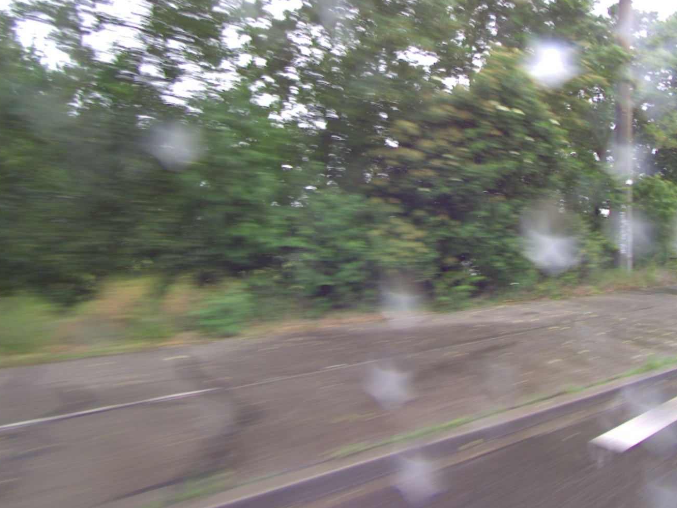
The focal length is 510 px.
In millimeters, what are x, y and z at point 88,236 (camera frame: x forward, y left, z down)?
(7540, 3451, -242)

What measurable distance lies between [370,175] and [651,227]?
9438 millimetres

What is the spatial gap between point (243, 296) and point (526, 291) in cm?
616

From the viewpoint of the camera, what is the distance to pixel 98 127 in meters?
6.96

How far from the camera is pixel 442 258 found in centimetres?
945

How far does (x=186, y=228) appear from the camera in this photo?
7867 mm

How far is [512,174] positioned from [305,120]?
4.51 metres

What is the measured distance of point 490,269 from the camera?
9.62 meters

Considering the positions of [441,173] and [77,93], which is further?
[441,173]

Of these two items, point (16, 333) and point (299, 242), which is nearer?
point (16, 333)

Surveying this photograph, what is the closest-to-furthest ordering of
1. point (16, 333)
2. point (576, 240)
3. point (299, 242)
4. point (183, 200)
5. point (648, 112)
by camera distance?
point (16, 333) → point (183, 200) → point (299, 242) → point (576, 240) → point (648, 112)

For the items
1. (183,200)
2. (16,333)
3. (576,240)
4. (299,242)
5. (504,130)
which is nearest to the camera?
(16,333)

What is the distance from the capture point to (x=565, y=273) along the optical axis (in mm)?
11630

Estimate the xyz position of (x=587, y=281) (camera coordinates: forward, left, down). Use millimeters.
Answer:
(12115, -6118, 659)

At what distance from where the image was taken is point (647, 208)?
13.7 metres

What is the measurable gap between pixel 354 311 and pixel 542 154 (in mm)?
4943

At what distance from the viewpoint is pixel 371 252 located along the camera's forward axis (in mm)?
8077

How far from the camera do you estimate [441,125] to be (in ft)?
30.3

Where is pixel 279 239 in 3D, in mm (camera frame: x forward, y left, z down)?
(7721, 863, -208)

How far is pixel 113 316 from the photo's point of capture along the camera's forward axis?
683 cm

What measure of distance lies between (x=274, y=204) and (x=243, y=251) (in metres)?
1.42

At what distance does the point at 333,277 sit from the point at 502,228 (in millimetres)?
5070

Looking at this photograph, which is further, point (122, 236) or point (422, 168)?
point (422, 168)
